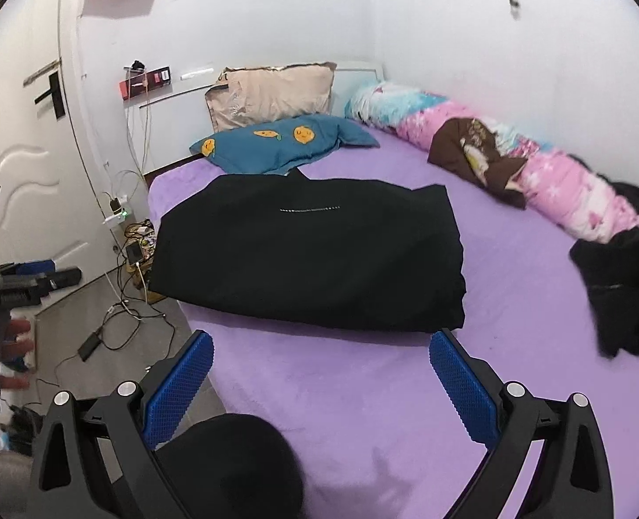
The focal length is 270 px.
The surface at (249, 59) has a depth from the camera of 1048 millimeters.
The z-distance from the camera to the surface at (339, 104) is 1367 millimeters.
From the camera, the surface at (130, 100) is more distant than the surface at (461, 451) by 503 millimeters.
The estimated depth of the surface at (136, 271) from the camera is 921 millimeters.
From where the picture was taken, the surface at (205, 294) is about 422 millimeters away.
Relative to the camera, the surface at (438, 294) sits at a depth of 368 millimeters.
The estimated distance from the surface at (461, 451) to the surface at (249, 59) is 1588 millimeters.
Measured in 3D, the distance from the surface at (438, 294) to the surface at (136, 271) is 1072 millimeters.
